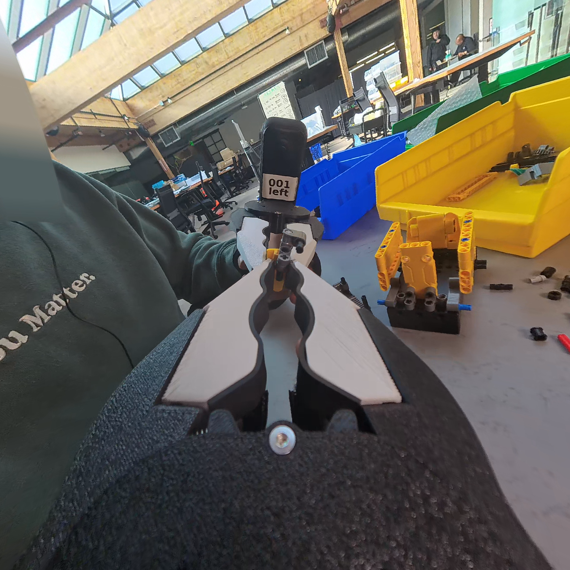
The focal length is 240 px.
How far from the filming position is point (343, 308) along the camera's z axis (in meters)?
0.096

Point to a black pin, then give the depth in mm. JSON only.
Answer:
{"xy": [300, 247], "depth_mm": 148}

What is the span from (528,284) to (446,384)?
132 millimetres

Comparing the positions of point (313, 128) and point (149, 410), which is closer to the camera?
point (149, 410)

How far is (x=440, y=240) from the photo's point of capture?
9.86 inches

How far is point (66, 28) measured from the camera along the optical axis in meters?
3.996

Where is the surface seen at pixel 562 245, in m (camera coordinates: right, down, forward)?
(0.275, -0.039, 0.237)

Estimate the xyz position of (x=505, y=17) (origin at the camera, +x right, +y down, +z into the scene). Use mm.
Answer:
(3474, -4208, 3764)

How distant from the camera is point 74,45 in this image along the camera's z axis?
4.199 meters

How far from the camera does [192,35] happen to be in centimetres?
377.3

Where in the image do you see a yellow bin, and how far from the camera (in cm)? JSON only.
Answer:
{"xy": [462, 197], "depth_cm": 37.5}

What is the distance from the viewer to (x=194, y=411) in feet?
0.198

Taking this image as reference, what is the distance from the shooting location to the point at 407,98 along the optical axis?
11.107 ft

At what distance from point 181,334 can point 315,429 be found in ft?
0.512

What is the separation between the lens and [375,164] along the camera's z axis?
47.3cm

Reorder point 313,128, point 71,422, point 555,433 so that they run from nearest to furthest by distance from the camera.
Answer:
point 555,433 < point 71,422 < point 313,128

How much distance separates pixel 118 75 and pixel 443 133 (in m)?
5.585

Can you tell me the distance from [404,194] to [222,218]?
4.684m

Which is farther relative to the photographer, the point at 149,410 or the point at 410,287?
the point at 410,287
